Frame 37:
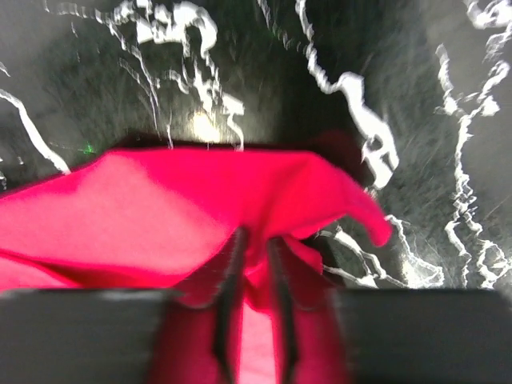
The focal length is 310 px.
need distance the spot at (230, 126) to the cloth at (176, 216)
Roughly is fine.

2 in.

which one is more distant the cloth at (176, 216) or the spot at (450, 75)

The cloth at (176, 216).

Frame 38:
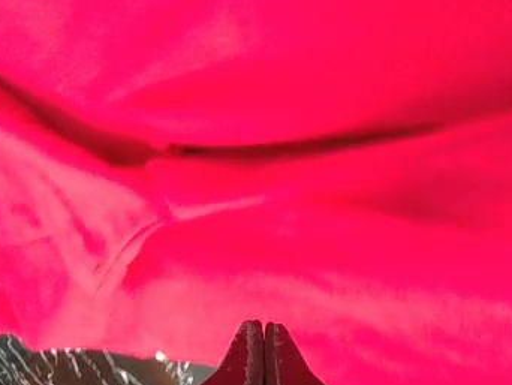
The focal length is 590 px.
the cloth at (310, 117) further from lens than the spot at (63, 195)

No.

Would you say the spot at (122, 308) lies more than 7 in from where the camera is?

Yes.

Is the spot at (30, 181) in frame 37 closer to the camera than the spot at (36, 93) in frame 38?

Yes.

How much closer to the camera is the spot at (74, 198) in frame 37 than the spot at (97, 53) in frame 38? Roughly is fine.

1 in.

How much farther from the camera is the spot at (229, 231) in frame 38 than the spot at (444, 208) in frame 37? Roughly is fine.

2 in.

